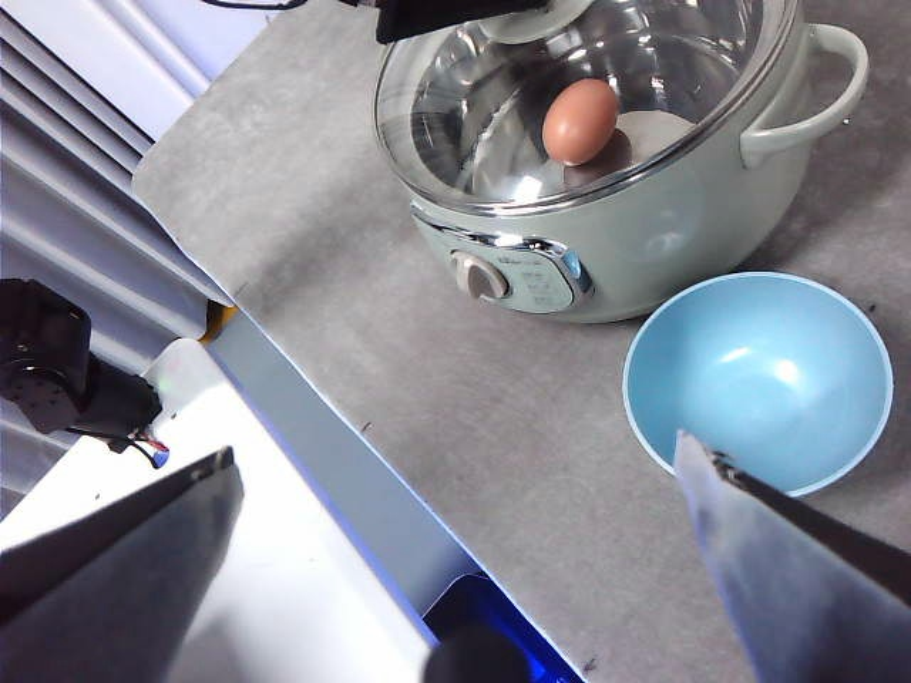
the brown egg at (x=580, y=120) in-plane fingertip correction - 7.0 centimeters to the right and 5.5 centimeters up
the lid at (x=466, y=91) depth (from camera) - 44.7 centimeters
